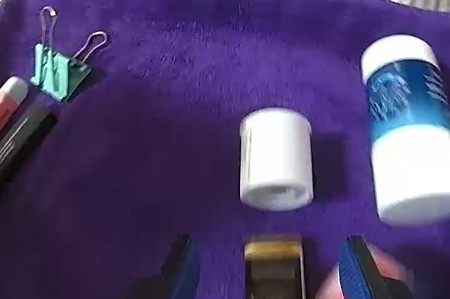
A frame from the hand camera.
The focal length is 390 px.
Would the left-right distance between the small white bottle at pixel (274, 160) and the blue-and-white bottle at pixel (412, 129) start shrinking if the small white bottle at pixel (274, 160) rolled toward the right of the picture?
yes

From which side should air be blown at the blue-and-white bottle at pixel (412, 129) to move it away from the photo's middle, right or left?
left

